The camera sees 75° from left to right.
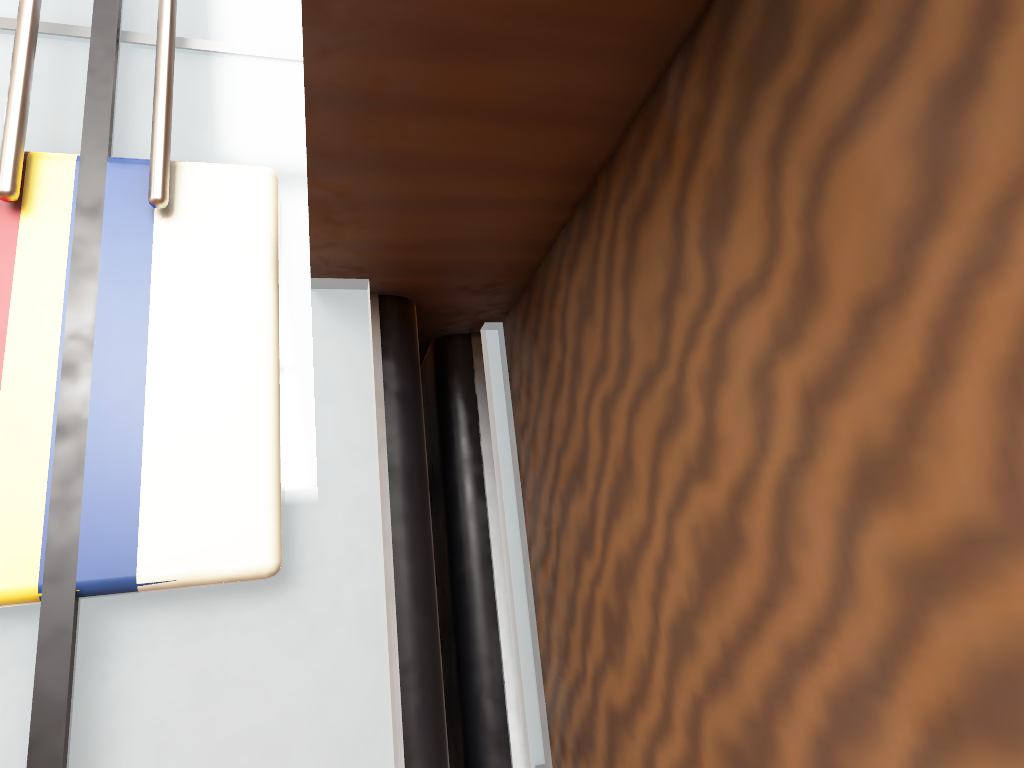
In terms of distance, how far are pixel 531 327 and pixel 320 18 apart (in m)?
0.351

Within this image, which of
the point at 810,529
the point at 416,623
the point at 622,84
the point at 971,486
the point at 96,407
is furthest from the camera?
the point at 416,623

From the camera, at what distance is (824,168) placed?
0.266 metres

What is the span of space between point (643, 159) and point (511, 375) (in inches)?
12.84

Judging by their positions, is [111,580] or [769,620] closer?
[769,620]

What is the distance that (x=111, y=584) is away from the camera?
46.3 cm

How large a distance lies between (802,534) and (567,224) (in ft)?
1.072

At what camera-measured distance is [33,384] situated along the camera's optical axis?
0.487 meters

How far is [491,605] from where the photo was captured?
66.3 centimetres

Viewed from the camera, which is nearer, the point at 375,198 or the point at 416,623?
the point at 375,198

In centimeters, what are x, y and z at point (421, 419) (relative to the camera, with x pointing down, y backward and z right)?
(3.3, -61.3, -8.4)

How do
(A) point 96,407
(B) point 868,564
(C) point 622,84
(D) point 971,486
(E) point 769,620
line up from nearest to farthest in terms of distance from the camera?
(D) point 971,486 → (B) point 868,564 → (E) point 769,620 → (C) point 622,84 → (A) point 96,407

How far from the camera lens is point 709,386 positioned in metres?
0.347

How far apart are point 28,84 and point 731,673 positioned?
26.34 inches

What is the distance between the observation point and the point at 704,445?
0.353 metres

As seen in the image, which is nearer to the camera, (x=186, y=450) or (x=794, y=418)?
(x=794, y=418)

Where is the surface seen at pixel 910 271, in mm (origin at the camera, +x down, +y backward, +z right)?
(-39, -229, 138)

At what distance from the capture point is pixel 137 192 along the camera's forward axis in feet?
1.808

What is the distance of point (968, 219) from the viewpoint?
0.208 m

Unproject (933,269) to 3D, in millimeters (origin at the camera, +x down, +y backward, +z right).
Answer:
(-38, -220, 140)

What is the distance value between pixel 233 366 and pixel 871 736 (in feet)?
1.566

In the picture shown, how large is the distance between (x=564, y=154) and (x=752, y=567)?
286 millimetres

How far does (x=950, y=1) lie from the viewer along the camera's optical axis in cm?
21.2
